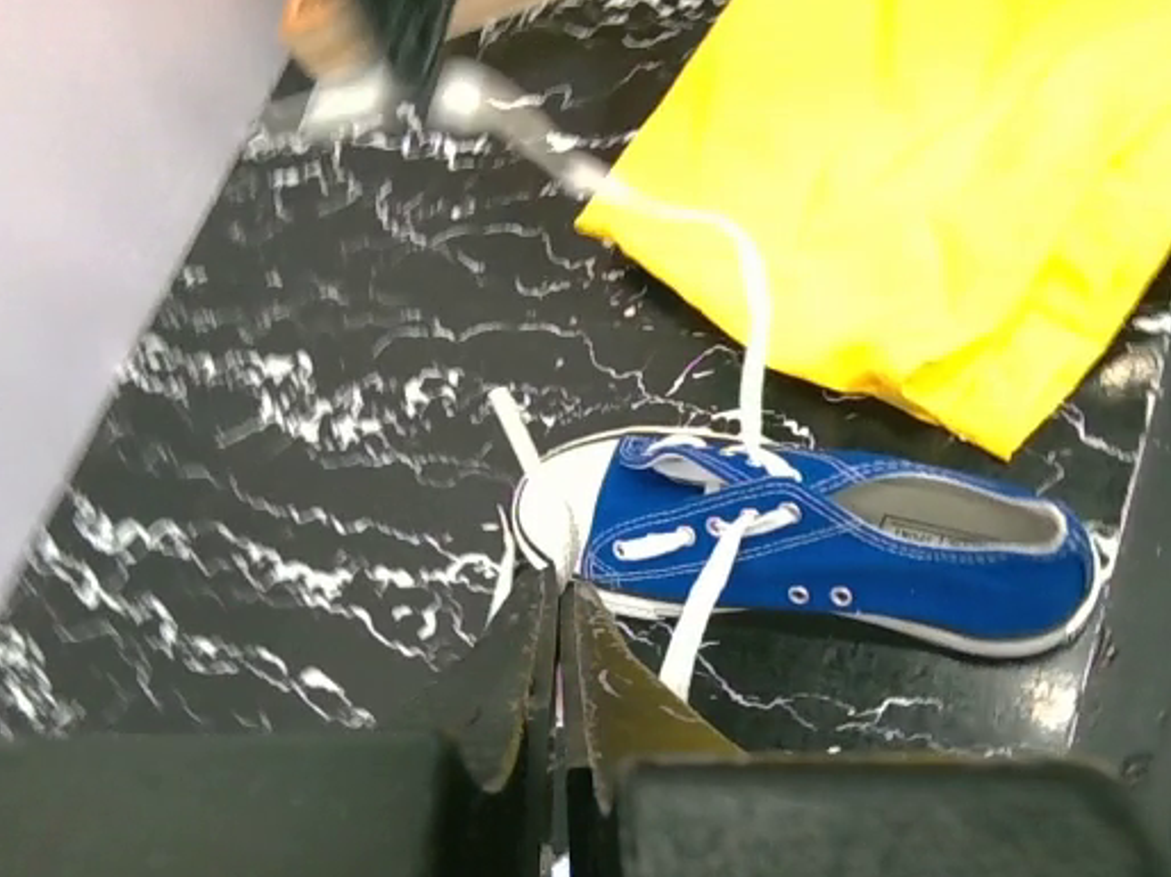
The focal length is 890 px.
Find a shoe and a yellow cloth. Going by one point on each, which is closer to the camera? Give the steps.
Shoe: pixel (967, 563), depth ≈ 31.0 cm
Yellow cloth: pixel (967, 135), depth ≈ 41.0 cm
Depths: 31.0 < 41.0
Closer to the camera: shoe
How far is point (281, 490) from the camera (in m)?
0.576
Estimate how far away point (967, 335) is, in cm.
37.4
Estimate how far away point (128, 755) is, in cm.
3.5
